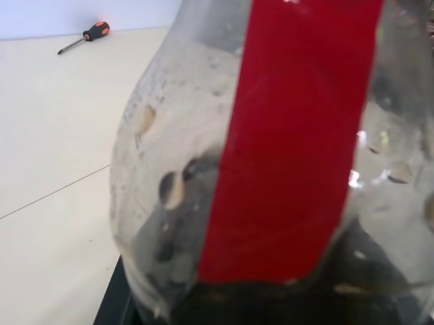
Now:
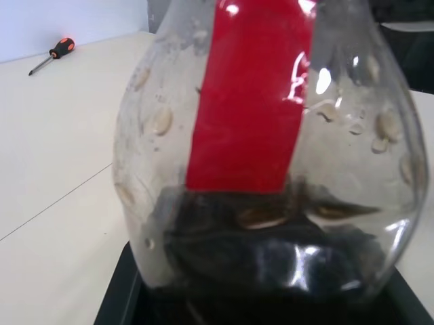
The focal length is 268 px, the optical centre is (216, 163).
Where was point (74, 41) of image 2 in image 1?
[109, 26]
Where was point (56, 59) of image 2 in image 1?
[88, 42]
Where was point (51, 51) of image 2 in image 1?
[84, 33]
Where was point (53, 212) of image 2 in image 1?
[46, 208]
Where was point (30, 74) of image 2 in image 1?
[58, 54]
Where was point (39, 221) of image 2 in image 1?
[30, 216]
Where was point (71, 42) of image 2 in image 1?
[106, 27]
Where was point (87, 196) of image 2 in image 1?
[85, 195]
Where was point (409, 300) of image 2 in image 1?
on the gripper
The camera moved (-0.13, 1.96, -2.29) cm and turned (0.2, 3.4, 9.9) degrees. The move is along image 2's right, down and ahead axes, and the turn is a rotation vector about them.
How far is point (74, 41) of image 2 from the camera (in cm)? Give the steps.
Same point in image 1: (109, 26)
Lens distortion: small
With the camera's turn undone = (109, 26) rotated by (-0.2, -3.4, -9.9) degrees = (68, 46)
Parallax in x = 68 - 74 = -6 px, too small to triangulate
Depth by eye ≈ 62.6 cm
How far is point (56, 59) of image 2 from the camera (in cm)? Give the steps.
Same point in image 1: (88, 42)
Lens distortion: small
With the camera's turn undone = (88, 42) rotated by (-0.2, -3.4, -9.9) degrees = (48, 65)
Parallax in x = 48 - 56 = -8 px, too small to triangulate
Depth by eye ≈ 56.5 cm
